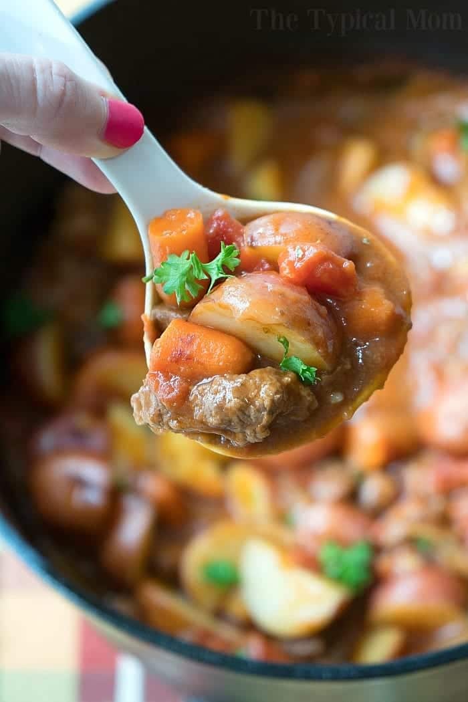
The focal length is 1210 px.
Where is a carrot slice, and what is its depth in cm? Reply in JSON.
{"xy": [198, 352], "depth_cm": 32.3}
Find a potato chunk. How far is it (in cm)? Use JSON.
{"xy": [271, 317], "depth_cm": 32.0}
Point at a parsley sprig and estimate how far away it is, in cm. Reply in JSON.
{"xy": [193, 271], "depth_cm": 33.0}
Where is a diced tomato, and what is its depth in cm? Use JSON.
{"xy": [317, 269], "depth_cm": 33.0}
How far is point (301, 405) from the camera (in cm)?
32.5
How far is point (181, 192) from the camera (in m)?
0.37
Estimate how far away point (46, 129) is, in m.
0.34
